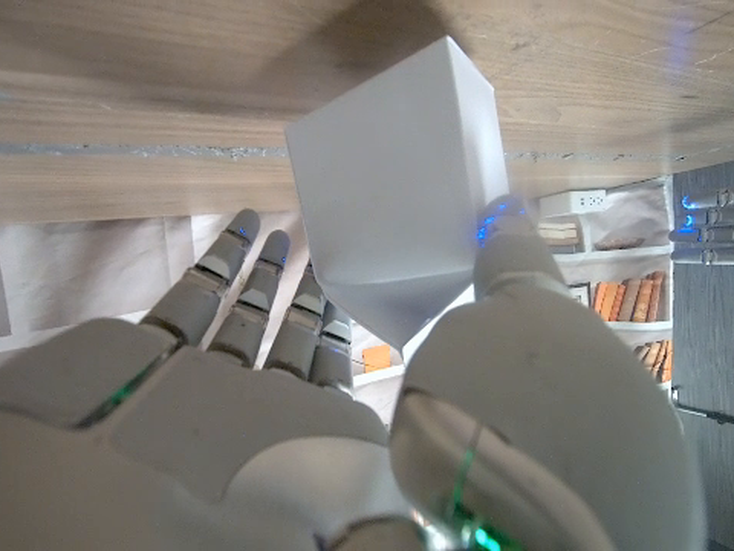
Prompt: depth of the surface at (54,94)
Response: 14.6 centimetres

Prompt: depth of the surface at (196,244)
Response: 47.1 centimetres

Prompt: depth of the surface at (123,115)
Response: 17.5 centimetres

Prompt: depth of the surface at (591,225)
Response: 90.0 centimetres

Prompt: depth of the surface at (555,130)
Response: 34.2 centimetres

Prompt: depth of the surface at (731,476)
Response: 163.2 centimetres

